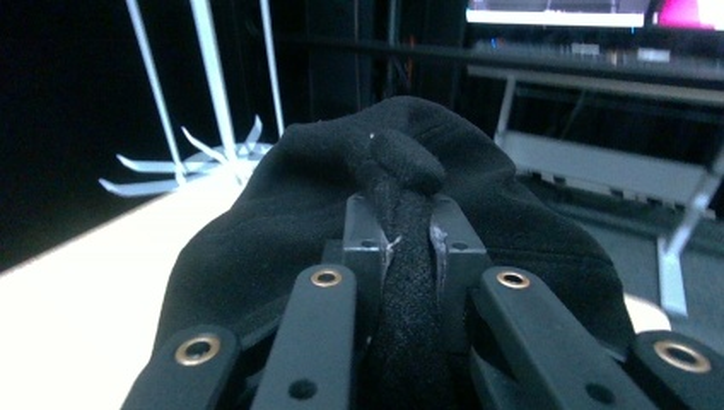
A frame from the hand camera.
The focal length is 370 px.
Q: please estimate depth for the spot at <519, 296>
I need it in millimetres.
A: around 66 millimeters
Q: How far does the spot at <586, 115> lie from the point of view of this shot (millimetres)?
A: around 1676 millimeters
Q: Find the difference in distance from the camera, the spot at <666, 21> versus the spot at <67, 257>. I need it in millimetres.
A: around 676 millimeters
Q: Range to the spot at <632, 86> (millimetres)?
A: around 1176 millimeters
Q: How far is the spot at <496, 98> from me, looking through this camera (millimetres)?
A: around 1803 millimeters
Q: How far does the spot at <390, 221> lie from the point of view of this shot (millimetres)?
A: around 94 millimeters
